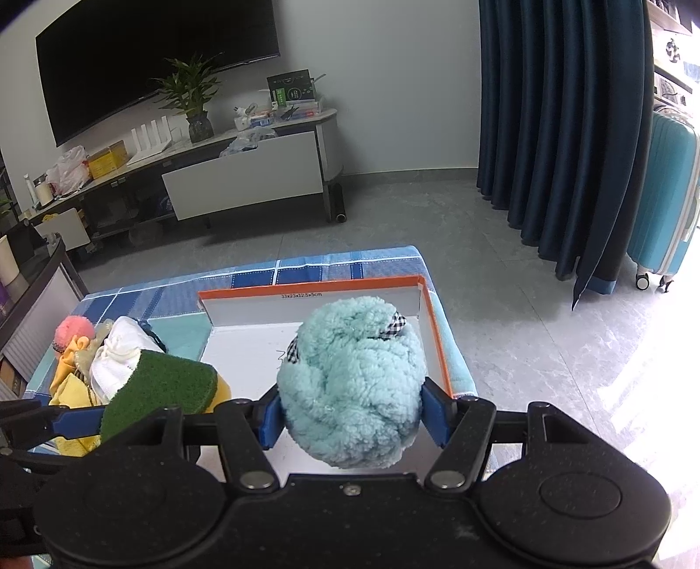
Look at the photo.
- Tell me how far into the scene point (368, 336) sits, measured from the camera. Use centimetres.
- From the look of it, point (368, 336) is 11.4 centimetres from the camera.
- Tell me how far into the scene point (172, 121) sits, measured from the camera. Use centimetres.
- From the look of it, point (172, 121) is 114.0 centimetres from the camera.
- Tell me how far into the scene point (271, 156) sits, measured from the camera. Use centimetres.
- From the look of it, point (271, 156) is 99.0 centimetres from the camera.
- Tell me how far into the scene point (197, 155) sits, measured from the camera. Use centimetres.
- From the look of it, point (197, 155) is 101.5 centimetres from the camera.
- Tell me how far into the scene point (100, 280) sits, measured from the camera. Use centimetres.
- From the look of it, point (100, 280) is 118.5 centimetres from the camera.
